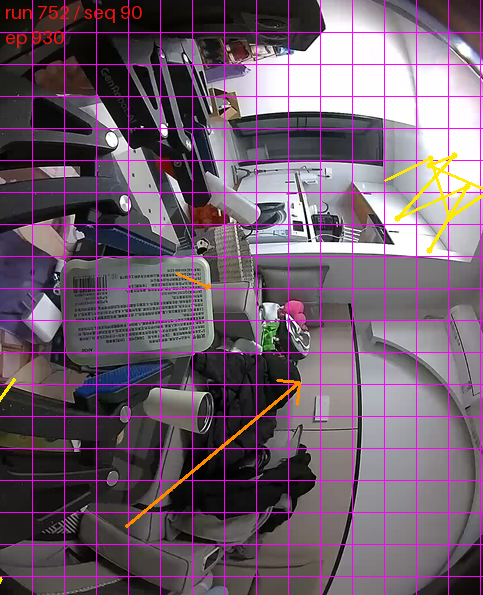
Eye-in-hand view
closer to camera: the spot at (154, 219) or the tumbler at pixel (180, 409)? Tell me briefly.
Closer: the tumbler at pixel (180, 409)
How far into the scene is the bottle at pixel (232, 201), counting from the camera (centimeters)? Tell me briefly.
Looks like 14.8 cm.
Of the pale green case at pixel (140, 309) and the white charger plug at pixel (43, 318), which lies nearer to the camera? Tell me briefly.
The pale green case, it seems.
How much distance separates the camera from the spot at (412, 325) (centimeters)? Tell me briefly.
Looks like 138.7 cm.
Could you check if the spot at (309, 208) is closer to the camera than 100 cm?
Nope
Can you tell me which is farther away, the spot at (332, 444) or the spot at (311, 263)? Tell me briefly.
The spot at (311, 263), it's more distant.
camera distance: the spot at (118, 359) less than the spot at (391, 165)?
Yep
